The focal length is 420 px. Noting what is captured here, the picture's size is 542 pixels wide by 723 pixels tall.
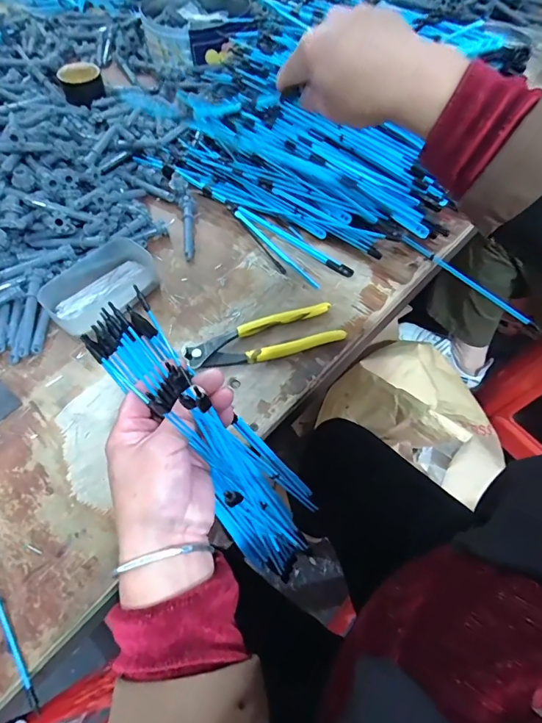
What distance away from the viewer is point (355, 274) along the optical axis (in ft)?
1.634

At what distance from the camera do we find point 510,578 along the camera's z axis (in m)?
0.212

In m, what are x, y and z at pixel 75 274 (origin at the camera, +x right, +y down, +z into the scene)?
(-0.218, -0.097, 0.465)

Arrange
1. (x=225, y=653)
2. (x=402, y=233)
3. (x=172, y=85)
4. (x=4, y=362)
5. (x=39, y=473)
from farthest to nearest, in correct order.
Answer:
(x=172, y=85), (x=402, y=233), (x=4, y=362), (x=39, y=473), (x=225, y=653)

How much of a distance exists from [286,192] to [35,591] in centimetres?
48.0

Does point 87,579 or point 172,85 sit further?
point 172,85

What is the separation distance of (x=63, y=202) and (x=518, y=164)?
457 mm

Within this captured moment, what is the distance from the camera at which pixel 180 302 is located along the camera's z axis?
1.538ft

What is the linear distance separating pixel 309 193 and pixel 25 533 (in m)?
0.458

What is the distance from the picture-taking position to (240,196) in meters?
0.543

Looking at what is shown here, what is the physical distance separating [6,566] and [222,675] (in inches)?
8.05

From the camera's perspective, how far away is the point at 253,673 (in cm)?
24.8

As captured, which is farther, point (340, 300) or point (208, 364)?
point (340, 300)

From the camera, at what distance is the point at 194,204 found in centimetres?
54.5

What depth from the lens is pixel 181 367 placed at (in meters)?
0.295

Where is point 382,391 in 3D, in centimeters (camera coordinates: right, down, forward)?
(19.8, 5.4, 74.2)

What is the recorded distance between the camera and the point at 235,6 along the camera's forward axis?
79.5 cm

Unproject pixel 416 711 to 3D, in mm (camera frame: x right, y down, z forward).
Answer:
(61, 148, 176)

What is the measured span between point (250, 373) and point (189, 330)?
8.7cm

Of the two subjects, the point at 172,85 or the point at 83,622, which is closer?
the point at 83,622

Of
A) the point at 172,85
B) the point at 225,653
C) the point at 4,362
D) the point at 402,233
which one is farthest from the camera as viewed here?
the point at 172,85

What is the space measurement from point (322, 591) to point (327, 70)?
107.1 centimetres

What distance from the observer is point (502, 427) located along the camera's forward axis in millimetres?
1065
